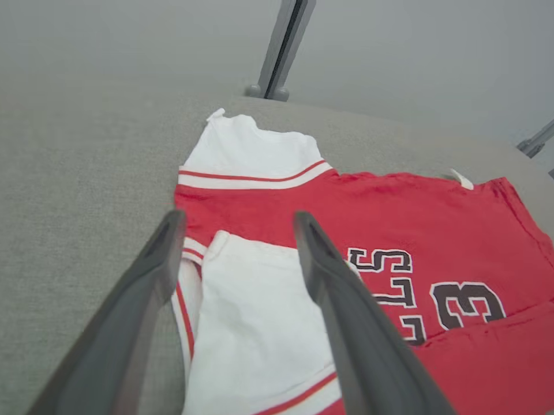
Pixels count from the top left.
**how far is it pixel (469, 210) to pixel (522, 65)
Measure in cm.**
74.0

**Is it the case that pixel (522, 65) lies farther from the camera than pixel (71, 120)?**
yes

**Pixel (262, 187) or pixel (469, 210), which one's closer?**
pixel (262, 187)

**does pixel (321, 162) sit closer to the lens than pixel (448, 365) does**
no

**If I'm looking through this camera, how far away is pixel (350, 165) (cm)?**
33.7

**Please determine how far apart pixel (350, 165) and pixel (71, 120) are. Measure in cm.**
30.2

